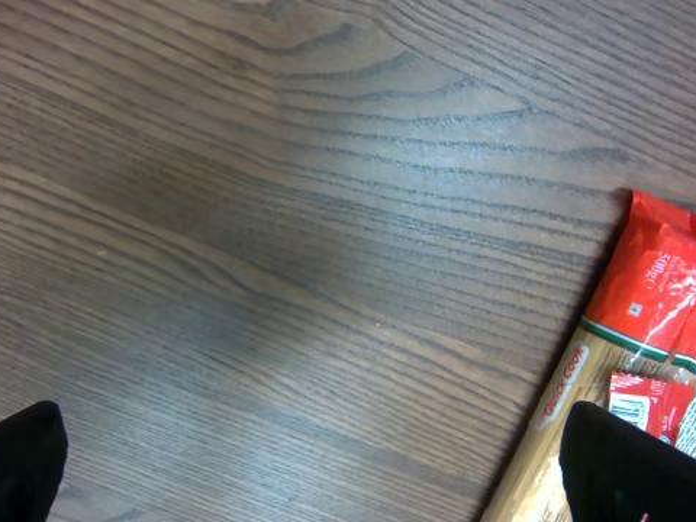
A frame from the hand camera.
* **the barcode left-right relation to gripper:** Right.
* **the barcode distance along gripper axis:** 9.3 centimeters.
